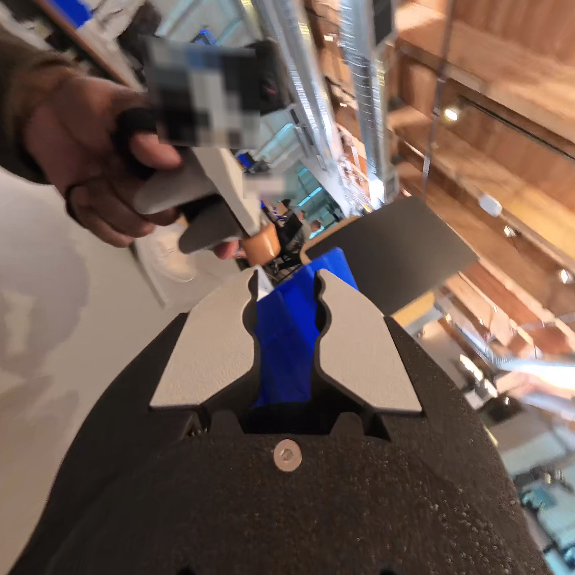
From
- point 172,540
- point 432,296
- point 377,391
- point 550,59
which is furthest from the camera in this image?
point 550,59

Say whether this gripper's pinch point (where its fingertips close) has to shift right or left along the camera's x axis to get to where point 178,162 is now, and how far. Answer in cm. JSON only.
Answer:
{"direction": "left", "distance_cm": 5.9}

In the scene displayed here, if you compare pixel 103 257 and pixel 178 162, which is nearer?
pixel 178 162

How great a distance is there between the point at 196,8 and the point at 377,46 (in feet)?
16.090

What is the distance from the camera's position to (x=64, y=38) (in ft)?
4.031

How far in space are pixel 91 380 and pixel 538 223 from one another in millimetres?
4012

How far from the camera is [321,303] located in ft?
0.331

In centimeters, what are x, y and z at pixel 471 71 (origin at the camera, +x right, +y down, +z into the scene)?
(167.6, -197.4, 220.0)

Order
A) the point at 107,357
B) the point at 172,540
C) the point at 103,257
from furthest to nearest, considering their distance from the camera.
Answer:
the point at 103,257
the point at 107,357
the point at 172,540

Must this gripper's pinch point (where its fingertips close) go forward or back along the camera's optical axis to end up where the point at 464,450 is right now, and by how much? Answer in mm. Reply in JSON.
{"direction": "back", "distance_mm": 89}

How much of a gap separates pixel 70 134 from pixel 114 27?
296.9 cm

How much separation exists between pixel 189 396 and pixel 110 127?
17.4 cm

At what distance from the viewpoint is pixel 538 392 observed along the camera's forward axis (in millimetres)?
4581

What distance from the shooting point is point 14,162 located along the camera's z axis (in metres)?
0.163

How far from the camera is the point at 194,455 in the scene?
0.049 m

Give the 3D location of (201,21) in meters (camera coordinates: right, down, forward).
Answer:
(-1.775, -5.498, 4.990)

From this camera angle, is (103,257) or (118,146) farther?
(103,257)

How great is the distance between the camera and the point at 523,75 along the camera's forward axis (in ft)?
6.596

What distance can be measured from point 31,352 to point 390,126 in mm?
4843

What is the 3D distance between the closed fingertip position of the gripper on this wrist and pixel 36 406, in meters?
0.185

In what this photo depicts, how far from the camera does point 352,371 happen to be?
72mm

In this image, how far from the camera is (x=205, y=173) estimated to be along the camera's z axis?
12.6 centimetres

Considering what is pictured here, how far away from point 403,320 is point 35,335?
25.68 inches

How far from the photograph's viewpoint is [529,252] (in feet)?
11.777

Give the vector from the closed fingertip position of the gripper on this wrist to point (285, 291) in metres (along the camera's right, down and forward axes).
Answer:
(-0.002, 0.014, 0.191)

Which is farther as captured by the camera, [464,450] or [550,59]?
[550,59]

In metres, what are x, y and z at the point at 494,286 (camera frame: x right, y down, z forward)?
(4.117, -0.015, 4.789)
